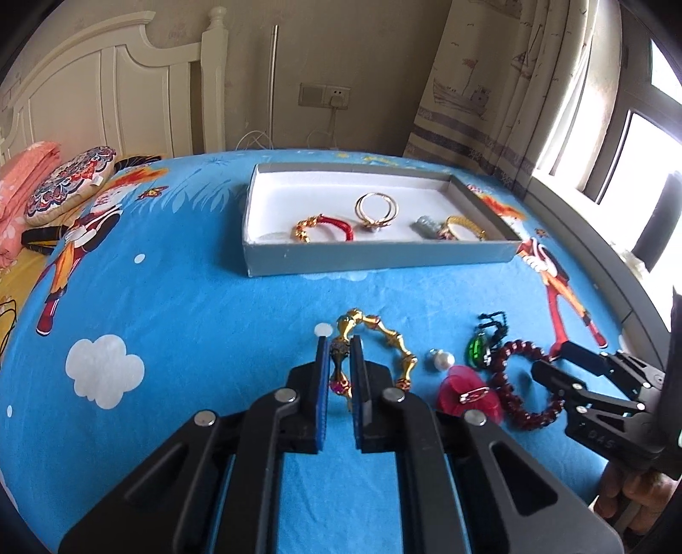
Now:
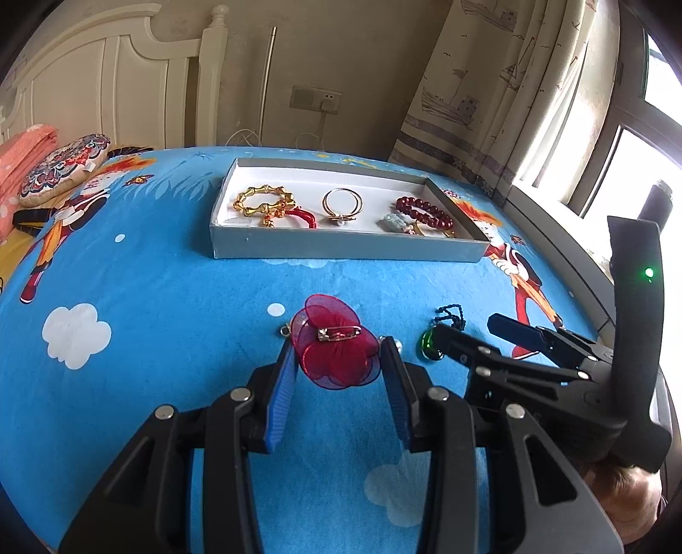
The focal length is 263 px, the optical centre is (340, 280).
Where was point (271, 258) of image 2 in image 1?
[310, 273]
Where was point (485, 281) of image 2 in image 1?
[519, 281]
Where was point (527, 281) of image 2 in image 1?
[555, 277]
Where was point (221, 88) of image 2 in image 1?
[226, 90]
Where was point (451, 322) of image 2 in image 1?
[494, 329]
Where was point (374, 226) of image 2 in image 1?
[409, 230]
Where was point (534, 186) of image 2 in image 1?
[551, 174]
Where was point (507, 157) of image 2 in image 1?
[525, 148]
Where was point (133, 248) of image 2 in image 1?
[157, 268]
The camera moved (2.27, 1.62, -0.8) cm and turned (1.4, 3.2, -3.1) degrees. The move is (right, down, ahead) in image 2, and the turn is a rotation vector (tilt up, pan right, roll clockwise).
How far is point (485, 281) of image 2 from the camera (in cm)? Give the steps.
In image 1: (519, 281)
Lens distortion: too large to triangulate
Depth by eye ~ 26.6 cm
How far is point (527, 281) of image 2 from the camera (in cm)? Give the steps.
In image 1: (555, 277)
Lens distortion: too large to triangulate
Depth by eye ~ 29.0 cm
